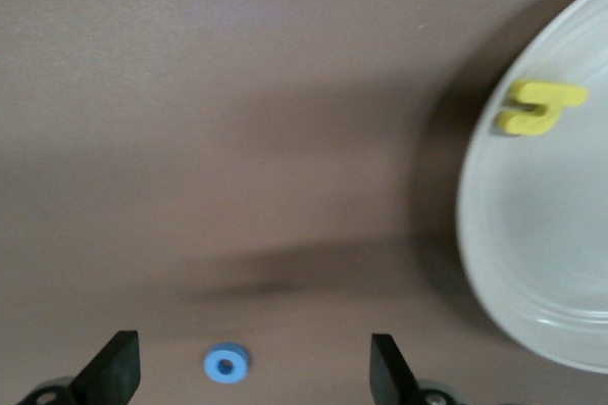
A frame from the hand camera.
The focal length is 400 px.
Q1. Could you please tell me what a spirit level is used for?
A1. A spirit level is used to check whether a surface is perfectly horizontal or vertical.

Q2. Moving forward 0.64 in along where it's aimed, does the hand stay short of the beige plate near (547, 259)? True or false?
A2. true

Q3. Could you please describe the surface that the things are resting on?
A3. They are resting on a plain, smooth, brownish surface with soft shadows across it.

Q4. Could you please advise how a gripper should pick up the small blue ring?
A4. Centre the open jaws around the ring, lower them close to the surface, and close them gently on its outer edges.

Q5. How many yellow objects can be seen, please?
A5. Just one.

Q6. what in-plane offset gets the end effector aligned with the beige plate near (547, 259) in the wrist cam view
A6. right 5.8 in; up 0.9 in

